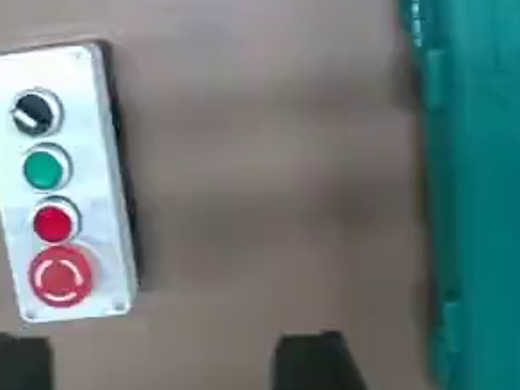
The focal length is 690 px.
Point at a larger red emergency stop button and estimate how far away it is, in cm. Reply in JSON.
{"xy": [59, 273], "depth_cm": 41.3}
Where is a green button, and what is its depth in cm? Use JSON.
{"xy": [45, 166], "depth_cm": 40.4}
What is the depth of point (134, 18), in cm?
46.0
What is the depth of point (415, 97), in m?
0.463
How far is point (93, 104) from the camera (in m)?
0.406
